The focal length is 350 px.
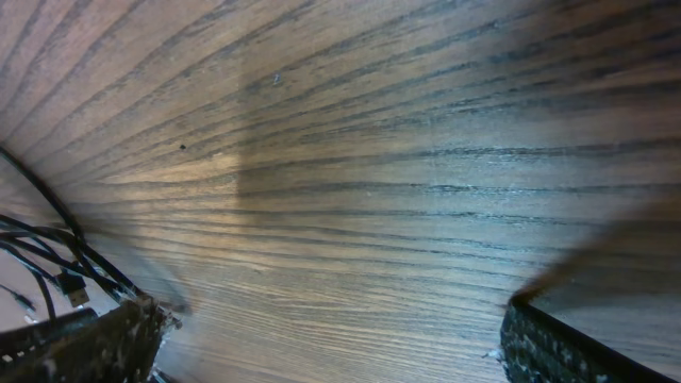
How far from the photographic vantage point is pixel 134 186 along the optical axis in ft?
0.470

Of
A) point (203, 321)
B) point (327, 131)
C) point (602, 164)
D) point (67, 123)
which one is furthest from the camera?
point (203, 321)

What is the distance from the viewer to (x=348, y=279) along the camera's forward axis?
0.122 metres

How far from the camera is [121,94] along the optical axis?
4.16 inches

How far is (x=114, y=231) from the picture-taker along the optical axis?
0.614ft

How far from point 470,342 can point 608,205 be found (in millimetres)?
70

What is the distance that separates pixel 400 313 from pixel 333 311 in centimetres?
3.2

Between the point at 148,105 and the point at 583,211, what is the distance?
0.382ft

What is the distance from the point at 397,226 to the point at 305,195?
1.09 inches

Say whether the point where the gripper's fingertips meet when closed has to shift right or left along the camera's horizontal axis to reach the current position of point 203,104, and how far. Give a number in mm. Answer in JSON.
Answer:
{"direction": "left", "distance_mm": 36}

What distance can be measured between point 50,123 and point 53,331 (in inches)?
4.92

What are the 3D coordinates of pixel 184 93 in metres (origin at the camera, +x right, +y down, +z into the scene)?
(-0.042, -0.027, 0.094)

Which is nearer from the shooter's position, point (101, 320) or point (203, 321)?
point (101, 320)

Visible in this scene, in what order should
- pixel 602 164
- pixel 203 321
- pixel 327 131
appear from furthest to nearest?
pixel 203 321 → pixel 327 131 → pixel 602 164

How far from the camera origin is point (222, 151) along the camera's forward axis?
10.4 cm

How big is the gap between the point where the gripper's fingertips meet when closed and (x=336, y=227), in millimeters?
26

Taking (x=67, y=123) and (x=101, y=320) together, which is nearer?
(x=101, y=320)

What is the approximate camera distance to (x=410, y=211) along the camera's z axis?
88 mm

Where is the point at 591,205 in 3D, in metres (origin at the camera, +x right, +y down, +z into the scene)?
(0.050, 0.003, 0.068)

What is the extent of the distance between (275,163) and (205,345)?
232 mm

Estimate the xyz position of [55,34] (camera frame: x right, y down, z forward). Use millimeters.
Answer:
(-83, -46, 101)

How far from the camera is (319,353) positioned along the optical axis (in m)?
0.180

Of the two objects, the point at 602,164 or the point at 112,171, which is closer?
the point at 602,164

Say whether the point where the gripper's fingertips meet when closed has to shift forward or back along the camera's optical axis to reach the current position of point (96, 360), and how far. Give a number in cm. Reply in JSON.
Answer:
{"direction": "back", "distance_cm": 2.7}

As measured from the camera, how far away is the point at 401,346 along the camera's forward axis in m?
0.138

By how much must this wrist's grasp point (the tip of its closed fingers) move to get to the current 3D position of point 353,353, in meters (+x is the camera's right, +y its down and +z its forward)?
(0.008, 0.042, 0.067)

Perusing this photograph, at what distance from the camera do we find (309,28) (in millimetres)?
68
